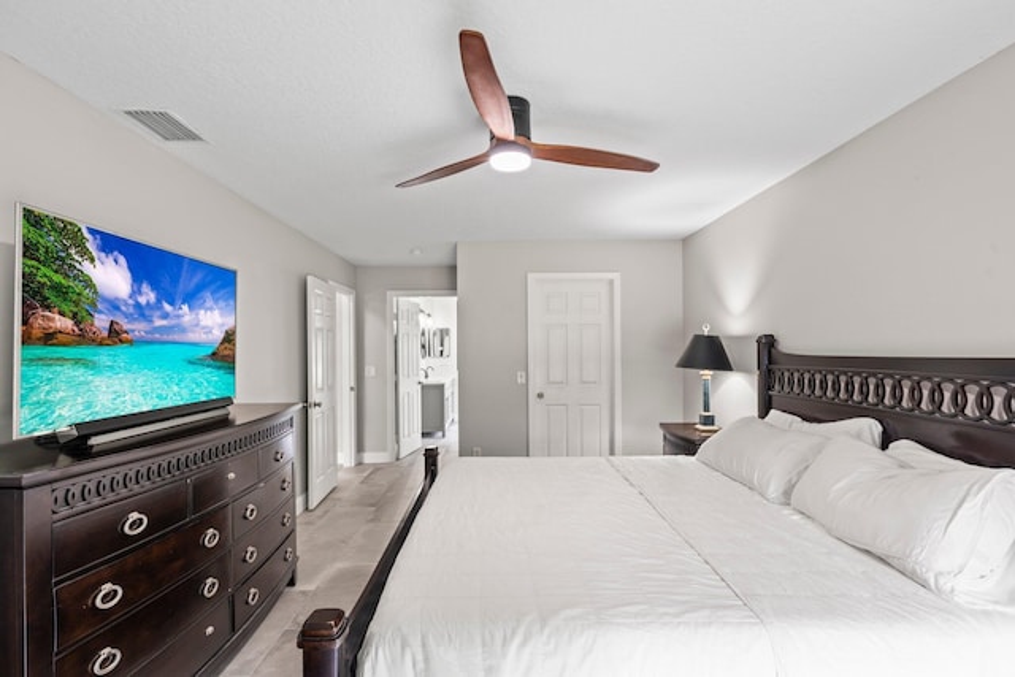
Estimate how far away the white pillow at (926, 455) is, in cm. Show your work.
Edge pixels: (885, 450), (980, 466)
True size ≈ 36.5 cm
Apparent size = √((980 - 885)² + (466 - 450)²) = 96 px
Focal length ≈ 490 px
Distance = focal length · true size / apparent size = 490 · 36.5 / 96 = 186.3 cm
